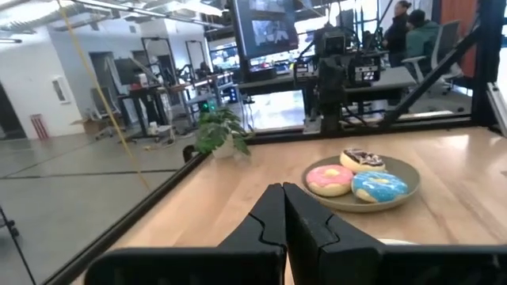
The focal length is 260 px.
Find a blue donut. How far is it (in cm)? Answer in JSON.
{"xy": [379, 187], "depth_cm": 38.6}
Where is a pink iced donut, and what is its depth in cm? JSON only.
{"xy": [329, 177], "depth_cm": 44.9}
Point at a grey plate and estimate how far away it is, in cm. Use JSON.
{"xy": [345, 203], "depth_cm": 41.0}
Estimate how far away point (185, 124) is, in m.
3.852
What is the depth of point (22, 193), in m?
2.650
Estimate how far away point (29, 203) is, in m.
2.401
